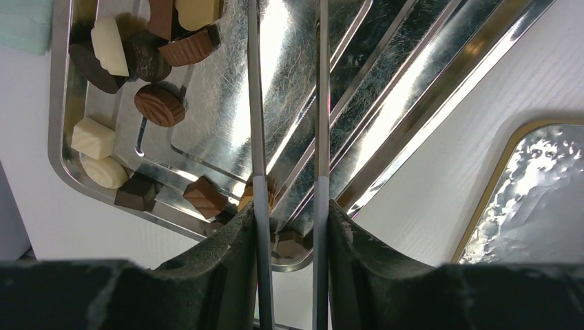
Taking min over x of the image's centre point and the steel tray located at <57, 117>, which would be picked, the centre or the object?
The object
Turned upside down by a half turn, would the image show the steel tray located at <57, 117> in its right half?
Yes
